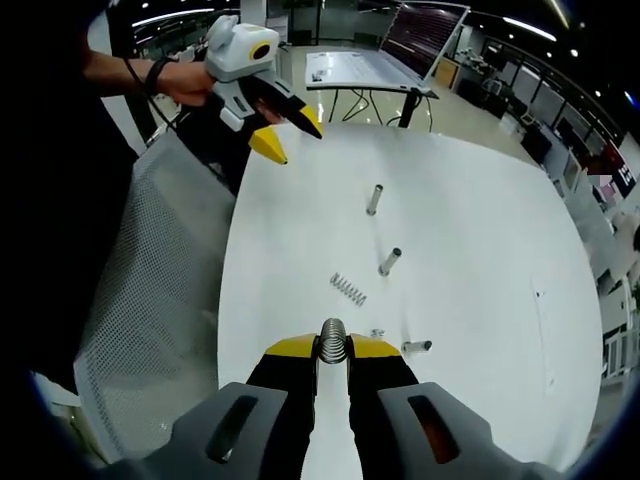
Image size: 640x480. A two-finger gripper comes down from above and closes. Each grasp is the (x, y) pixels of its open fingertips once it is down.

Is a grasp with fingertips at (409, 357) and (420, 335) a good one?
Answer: Yes

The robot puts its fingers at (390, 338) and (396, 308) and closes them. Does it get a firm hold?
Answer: No

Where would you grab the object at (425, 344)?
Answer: [[395, 347], [435, 345]]

